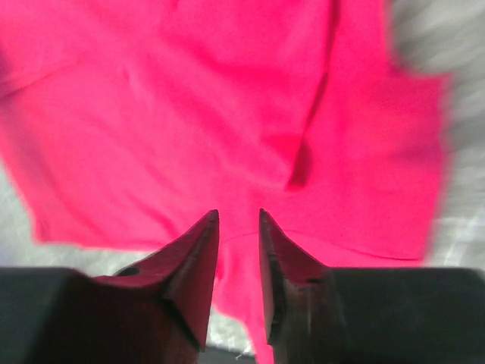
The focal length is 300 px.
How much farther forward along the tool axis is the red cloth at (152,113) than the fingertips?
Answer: around 13.9 cm
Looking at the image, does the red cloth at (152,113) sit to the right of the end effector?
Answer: no
